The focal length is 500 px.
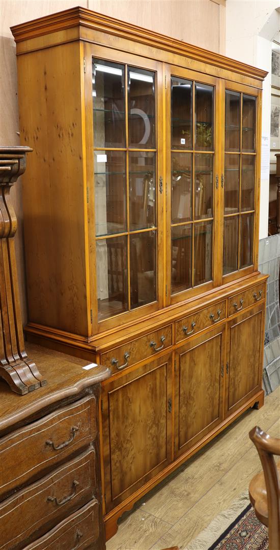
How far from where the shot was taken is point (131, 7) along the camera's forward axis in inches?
106

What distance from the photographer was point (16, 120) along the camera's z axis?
7.02 feet

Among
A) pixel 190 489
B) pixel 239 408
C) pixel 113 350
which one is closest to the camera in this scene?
pixel 113 350

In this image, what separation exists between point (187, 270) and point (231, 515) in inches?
47.6

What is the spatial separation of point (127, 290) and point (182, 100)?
3.20 feet

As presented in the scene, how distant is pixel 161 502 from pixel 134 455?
0.36 metres

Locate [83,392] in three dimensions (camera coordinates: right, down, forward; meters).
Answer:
(-0.20, 0.42, 1.79)

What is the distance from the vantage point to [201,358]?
8.91 feet

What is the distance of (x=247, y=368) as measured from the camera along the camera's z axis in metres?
3.21

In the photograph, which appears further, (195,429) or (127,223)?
(195,429)

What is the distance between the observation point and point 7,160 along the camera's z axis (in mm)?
1547

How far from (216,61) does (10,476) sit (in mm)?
2182

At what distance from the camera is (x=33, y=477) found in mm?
1616

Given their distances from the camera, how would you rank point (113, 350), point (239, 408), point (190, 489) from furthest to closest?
1. point (239, 408)
2. point (190, 489)
3. point (113, 350)

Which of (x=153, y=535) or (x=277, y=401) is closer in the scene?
(x=153, y=535)

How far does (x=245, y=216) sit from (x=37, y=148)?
1.52 metres

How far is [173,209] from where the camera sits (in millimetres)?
2496

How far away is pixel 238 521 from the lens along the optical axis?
233cm

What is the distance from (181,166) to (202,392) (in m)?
1.23

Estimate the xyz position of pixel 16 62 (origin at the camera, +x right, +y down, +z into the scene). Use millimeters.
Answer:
(-521, -895, 2111)

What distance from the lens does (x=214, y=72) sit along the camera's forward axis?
2.61 metres

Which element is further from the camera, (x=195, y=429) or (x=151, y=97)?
(x=195, y=429)

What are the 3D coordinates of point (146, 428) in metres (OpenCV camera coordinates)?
(0.03, 0.73, 2.36)
